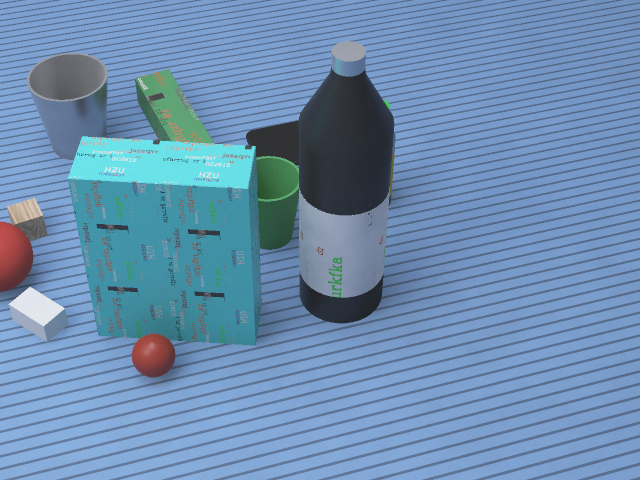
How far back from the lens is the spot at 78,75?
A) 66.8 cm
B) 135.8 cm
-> B
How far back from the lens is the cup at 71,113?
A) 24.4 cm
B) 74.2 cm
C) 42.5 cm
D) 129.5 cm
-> D
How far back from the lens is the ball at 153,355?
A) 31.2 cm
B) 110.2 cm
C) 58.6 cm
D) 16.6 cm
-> B
